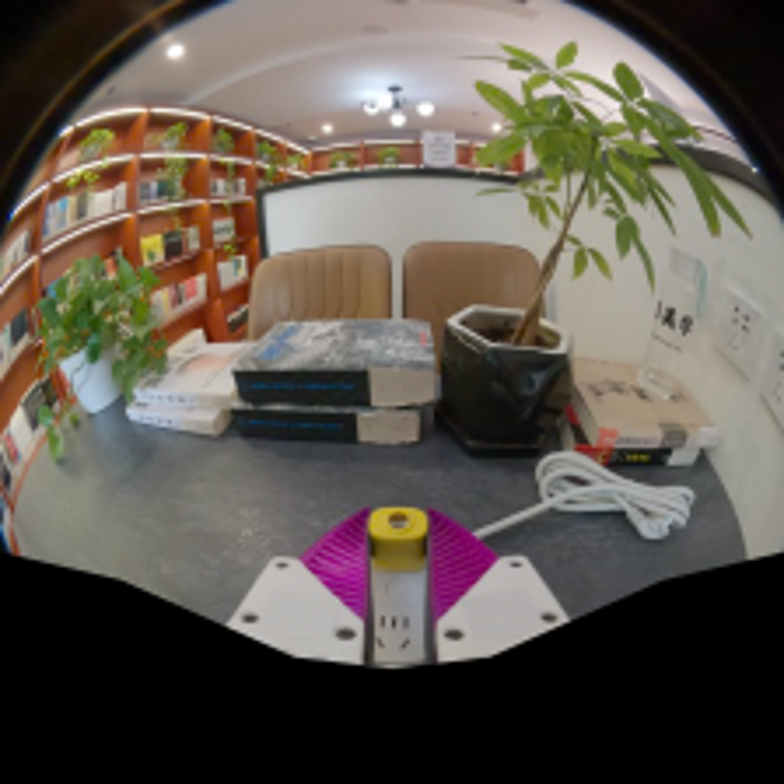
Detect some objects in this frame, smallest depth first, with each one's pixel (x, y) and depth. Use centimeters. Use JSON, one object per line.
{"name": "black plant pot", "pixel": [495, 397], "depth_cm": 25.0}
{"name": "thick book", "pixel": [614, 411], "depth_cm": 25.7}
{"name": "thick book", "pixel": [355, 362], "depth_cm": 27.9}
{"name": "thick book", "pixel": [253, 421], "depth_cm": 30.5}
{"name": "thick book", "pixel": [208, 421], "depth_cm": 31.1}
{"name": "thick book", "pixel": [197, 376], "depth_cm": 35.2}
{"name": "brown leather chair", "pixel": [344, 281], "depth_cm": 75.7}
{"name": "brown leather chair", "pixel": [439, 278], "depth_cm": 76.4}
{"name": "green potted plant", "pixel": [390, 155], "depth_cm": 351.4}

